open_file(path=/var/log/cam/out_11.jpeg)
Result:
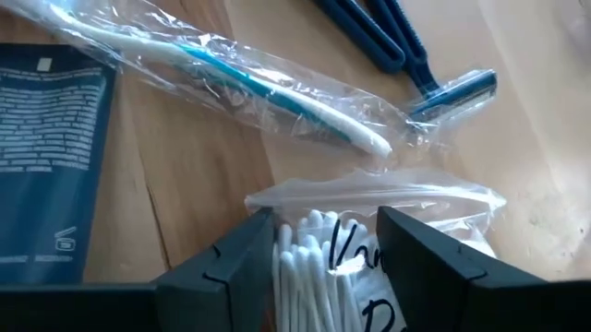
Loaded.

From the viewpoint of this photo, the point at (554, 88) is fifteen centimetres away.
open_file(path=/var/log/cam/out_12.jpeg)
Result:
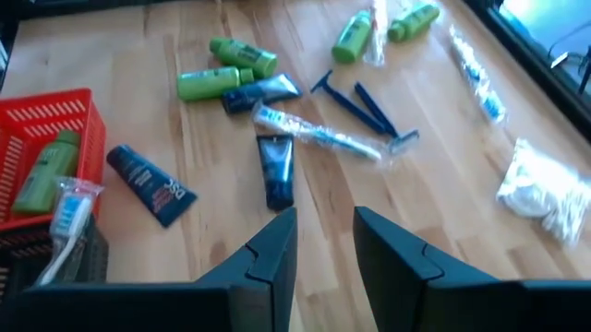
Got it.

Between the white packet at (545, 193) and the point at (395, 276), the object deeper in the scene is the white packet at (545, 193).
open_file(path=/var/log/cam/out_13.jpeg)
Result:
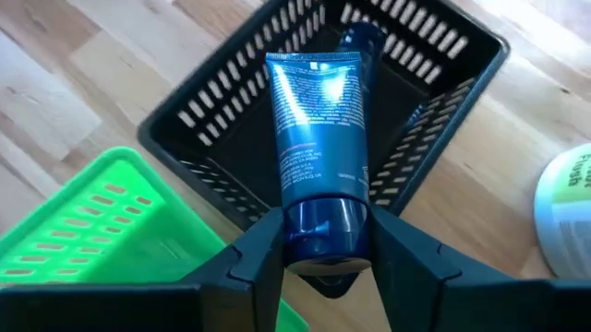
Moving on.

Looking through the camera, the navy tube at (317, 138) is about eleven centimetres away.
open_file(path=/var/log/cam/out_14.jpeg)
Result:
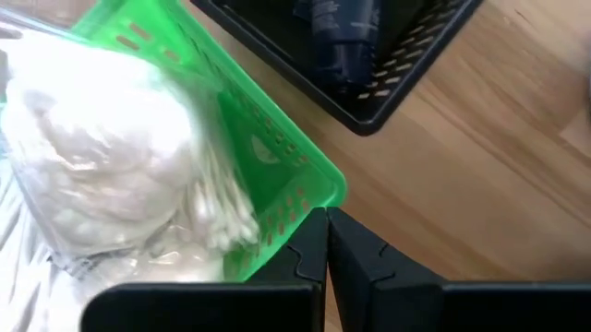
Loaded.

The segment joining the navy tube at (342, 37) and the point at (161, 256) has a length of twelve centimetres.
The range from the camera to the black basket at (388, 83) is twelve centimetres.
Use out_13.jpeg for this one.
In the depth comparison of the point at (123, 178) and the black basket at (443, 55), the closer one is the point at (123, 178).
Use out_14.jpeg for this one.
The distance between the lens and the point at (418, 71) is eleven centimetres.
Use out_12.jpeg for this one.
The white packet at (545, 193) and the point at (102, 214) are forty-eight centimetres apart.
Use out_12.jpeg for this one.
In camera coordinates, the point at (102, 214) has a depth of thirty-two centimetres.
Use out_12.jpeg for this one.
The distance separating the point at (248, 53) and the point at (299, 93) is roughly nine centimetres.
